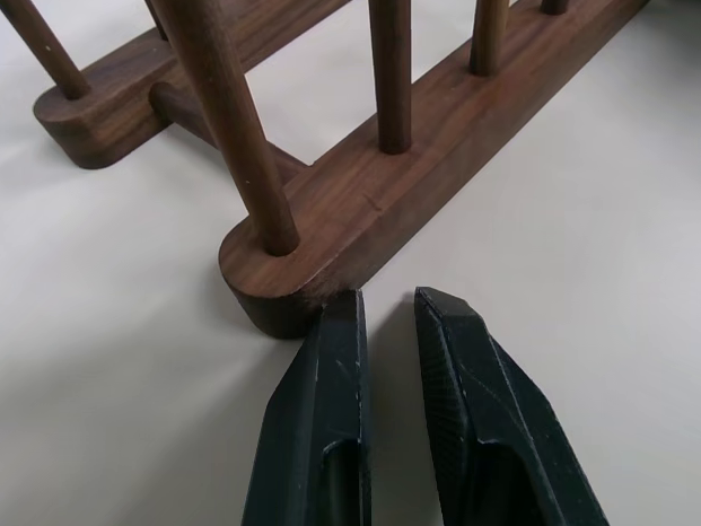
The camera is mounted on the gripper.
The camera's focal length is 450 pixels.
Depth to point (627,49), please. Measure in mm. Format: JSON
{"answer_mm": 152}

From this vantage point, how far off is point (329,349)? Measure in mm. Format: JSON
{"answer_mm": 74}

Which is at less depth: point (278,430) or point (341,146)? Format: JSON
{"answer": "point (278,430)"}

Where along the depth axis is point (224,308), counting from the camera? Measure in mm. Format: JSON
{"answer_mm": 108}

